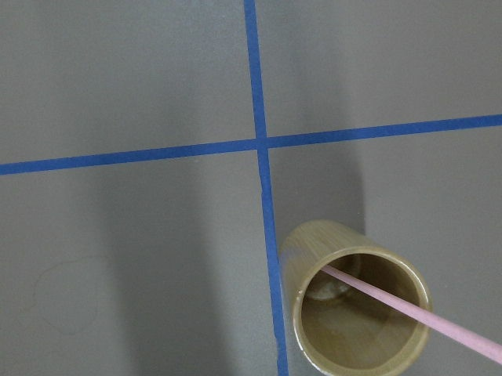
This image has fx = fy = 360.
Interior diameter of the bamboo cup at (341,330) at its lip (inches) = 2.9
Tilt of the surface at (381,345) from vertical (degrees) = 0
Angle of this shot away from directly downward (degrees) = 4
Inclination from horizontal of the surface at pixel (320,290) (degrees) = 5
